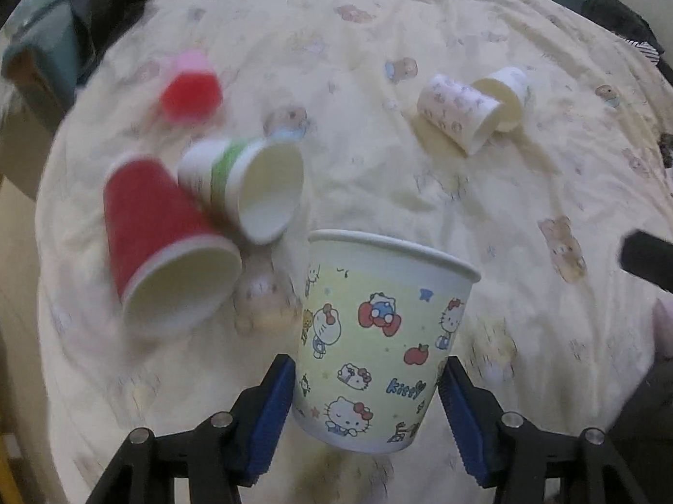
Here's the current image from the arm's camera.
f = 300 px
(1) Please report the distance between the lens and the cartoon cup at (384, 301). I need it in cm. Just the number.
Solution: 8.9
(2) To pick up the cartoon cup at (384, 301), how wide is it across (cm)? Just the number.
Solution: 5.1
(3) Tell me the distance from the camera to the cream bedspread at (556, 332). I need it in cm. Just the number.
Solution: 21.9
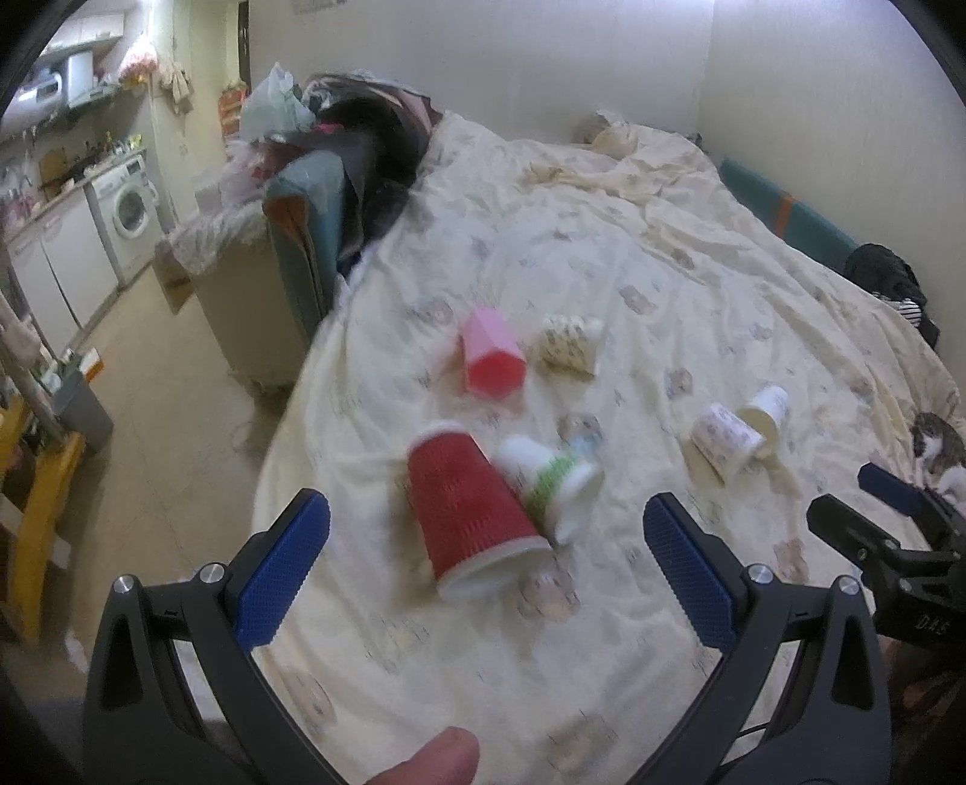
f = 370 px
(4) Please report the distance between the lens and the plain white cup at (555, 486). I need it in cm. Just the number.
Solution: 26.5
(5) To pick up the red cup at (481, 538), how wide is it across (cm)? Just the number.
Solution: 7.2
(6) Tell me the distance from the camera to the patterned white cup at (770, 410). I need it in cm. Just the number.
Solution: 33.3
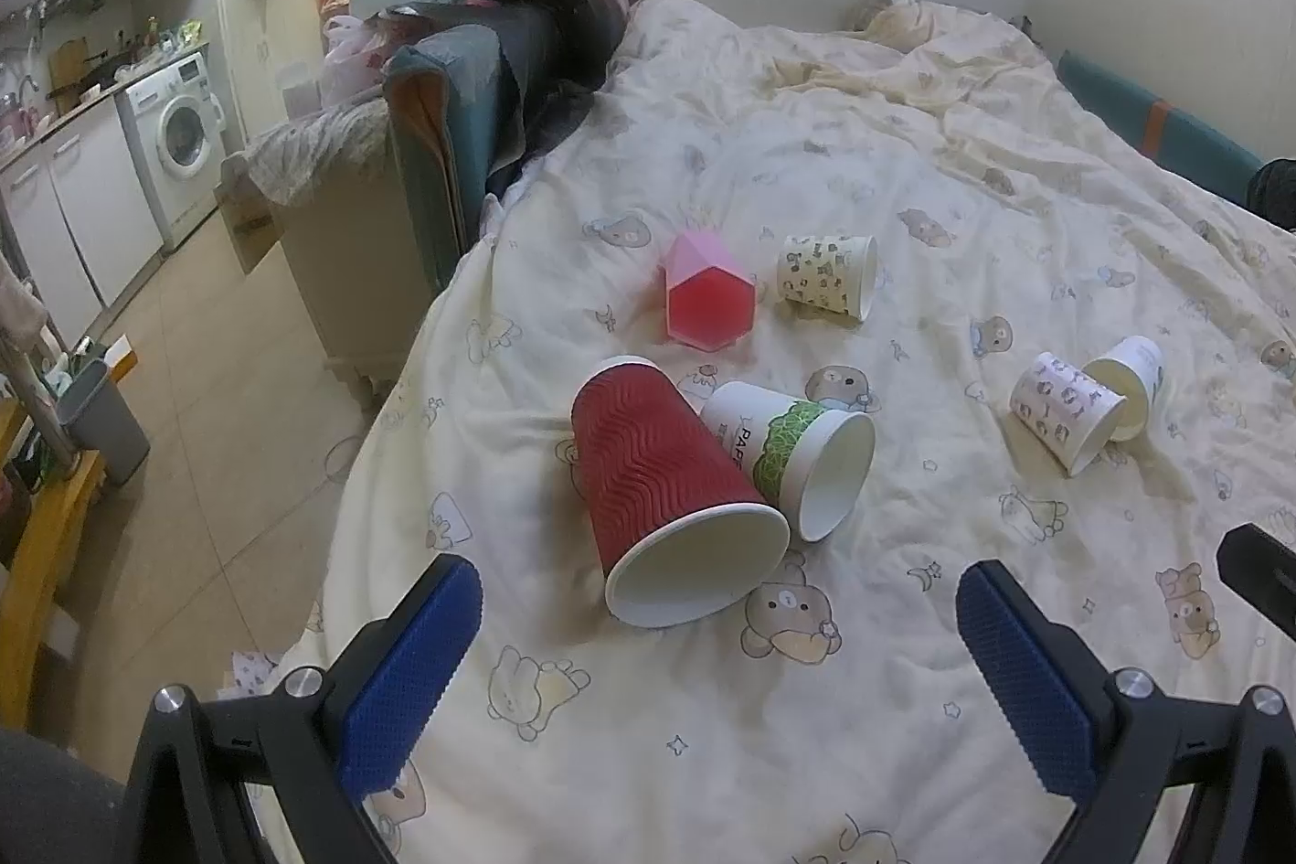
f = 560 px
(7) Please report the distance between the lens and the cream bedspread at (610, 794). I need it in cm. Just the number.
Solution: 17.8
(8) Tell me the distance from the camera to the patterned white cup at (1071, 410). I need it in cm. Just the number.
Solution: 32.3
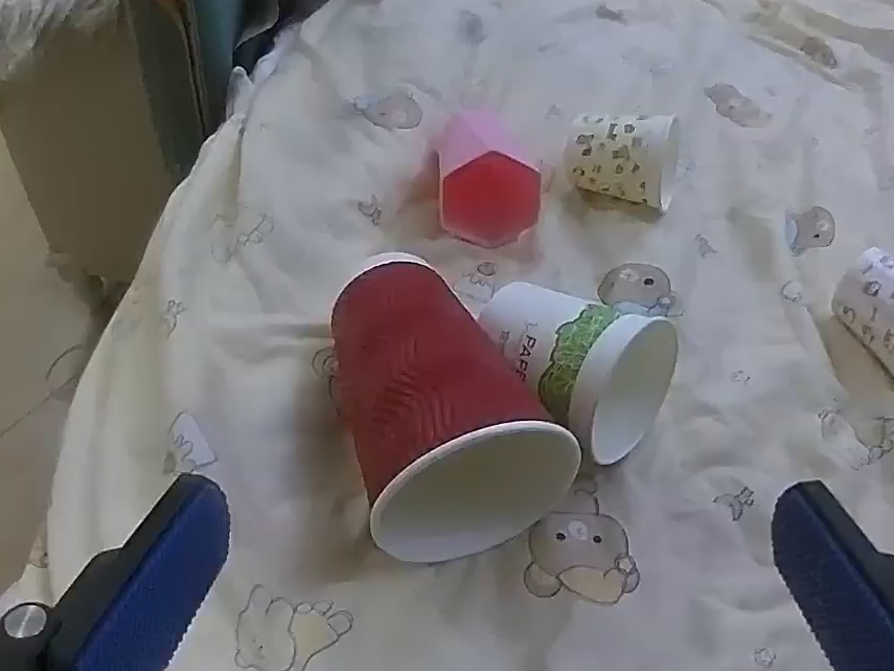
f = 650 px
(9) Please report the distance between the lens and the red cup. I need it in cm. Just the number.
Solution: 22.1
